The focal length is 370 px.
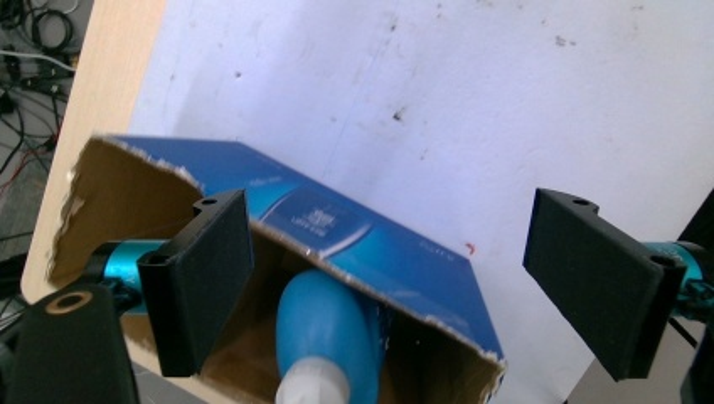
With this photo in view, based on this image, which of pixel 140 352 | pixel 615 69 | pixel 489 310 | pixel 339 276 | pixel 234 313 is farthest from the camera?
pixel 140 352

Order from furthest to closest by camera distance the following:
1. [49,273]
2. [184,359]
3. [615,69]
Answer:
[615,69], [49,273], [184,359]

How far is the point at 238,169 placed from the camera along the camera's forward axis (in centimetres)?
25.7

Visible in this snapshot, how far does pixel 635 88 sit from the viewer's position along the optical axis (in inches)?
11.56

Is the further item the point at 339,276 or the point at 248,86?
the point at 248,86

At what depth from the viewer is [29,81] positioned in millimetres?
1186

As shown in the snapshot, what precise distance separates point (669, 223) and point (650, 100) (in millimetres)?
104

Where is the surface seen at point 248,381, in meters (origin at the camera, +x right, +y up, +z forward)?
(-0.064, -0.106, 0.214)

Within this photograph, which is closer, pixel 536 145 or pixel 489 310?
pixel 536 145

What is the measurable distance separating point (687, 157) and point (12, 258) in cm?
157.5

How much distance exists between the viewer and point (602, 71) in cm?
29.6

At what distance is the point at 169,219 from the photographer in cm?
31.1

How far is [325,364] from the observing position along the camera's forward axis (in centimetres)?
16.9

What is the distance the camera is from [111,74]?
38.7 centimetres

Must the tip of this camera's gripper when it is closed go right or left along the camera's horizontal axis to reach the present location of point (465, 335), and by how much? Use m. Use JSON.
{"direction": "right", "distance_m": 0.043}

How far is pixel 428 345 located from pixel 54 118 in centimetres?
142.9

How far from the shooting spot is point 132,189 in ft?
0.812

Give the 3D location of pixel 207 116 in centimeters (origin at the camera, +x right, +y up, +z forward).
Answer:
(-14.7, 8.4, 35.9)

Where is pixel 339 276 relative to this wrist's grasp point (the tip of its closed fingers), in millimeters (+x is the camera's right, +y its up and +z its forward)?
(-18, -29, 67)

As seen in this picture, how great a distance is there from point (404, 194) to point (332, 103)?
0.107 m

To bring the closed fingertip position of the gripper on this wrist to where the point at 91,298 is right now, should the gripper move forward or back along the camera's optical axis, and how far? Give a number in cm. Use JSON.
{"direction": "back", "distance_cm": 5.1}

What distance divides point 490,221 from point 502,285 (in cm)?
6.2

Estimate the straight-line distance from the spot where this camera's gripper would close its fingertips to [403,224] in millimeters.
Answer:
232

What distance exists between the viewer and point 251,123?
0.352m

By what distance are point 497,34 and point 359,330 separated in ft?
0.867

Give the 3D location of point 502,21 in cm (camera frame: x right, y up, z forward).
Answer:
(12.1, 15.1, 30.2)
